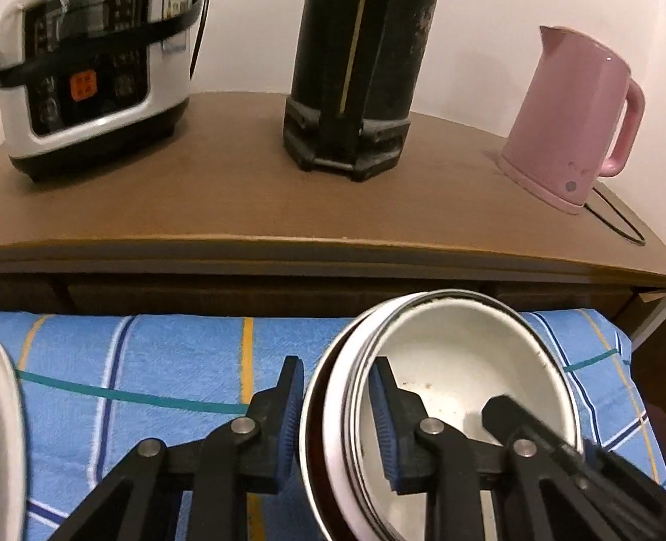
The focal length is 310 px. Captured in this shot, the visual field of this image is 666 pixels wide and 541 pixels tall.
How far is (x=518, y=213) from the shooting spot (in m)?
0.267

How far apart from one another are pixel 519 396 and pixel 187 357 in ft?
0.573

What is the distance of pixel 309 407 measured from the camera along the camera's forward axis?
0.085m

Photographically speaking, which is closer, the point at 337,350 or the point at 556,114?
the point at 337,350

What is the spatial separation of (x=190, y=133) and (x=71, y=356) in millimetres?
243

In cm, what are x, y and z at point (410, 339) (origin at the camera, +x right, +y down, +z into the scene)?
(3.3, 2.9, 12.7)

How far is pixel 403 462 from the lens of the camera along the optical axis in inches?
2.55

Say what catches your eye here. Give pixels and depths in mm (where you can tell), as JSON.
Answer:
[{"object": "cabinet", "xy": [239, 199], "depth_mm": 197}, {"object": "rice cooker", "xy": [92, 67]}]

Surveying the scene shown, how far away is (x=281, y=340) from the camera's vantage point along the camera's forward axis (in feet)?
0.580

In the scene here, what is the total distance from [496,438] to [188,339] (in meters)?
0.169

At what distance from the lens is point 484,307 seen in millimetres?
126

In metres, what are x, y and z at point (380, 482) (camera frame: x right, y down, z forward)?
(0.019, 0.084, 0.102)

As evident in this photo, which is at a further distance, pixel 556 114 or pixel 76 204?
pixel 556 114

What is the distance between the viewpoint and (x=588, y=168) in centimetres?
27.7

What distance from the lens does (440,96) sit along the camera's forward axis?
1.610 ft

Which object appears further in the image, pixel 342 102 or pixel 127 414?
pixel 342 102

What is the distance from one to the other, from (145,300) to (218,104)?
0.313 m

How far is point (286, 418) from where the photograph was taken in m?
0.083
